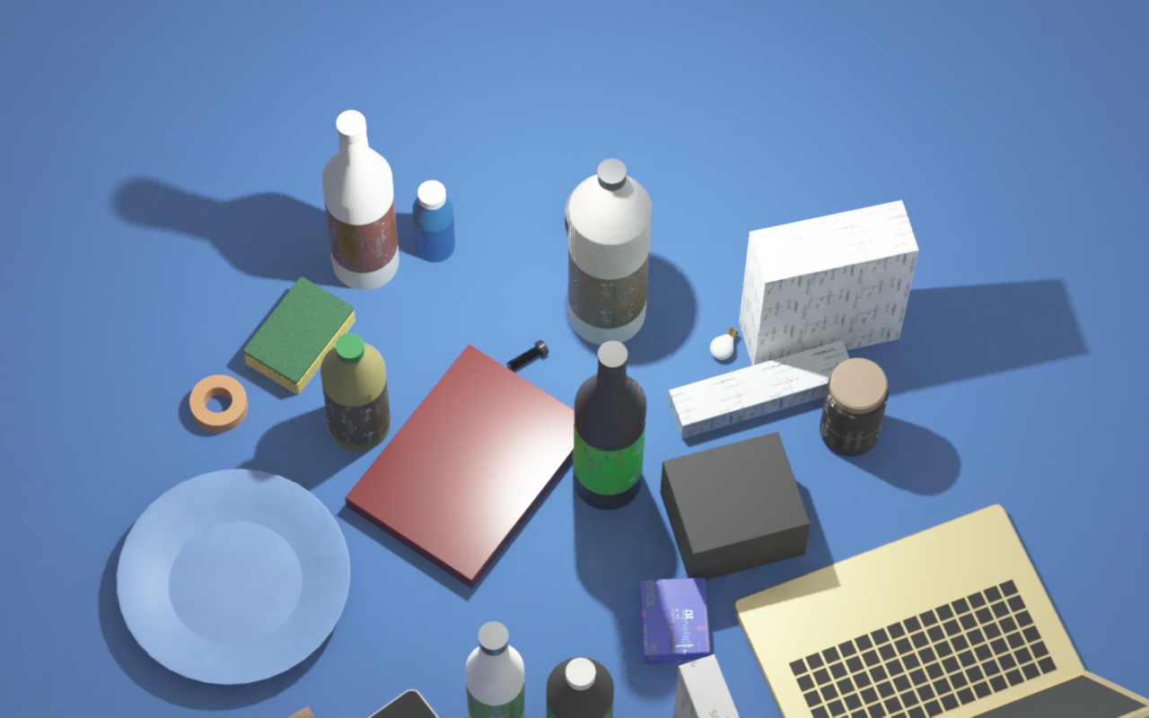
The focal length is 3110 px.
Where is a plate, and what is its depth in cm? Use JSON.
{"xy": [233, 576], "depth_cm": 335.6}
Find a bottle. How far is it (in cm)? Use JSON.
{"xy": [355, 394], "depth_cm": 331.1}
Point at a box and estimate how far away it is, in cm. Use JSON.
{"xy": [755, 389], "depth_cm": 342.9}
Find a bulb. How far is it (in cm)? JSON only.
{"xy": [723, 345], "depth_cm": 346.5}
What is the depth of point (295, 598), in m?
3.346
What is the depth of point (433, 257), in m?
3.526
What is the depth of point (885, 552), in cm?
336.7
